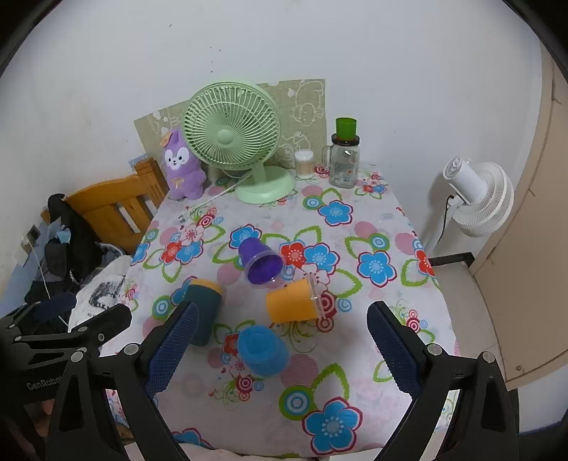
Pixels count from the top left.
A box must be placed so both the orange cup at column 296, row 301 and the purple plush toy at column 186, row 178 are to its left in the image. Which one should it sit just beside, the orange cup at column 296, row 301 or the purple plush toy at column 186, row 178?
the orange cup
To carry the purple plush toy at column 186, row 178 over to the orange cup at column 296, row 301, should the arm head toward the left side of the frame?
no
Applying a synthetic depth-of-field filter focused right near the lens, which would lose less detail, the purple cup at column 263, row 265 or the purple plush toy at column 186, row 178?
the purple cup
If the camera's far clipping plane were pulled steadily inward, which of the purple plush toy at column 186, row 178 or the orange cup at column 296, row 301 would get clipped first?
the purple plush toy
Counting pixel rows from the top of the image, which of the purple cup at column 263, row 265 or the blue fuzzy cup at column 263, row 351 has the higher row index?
the blue fuzzy cup
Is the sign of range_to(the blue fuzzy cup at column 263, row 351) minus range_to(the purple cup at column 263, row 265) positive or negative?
negative
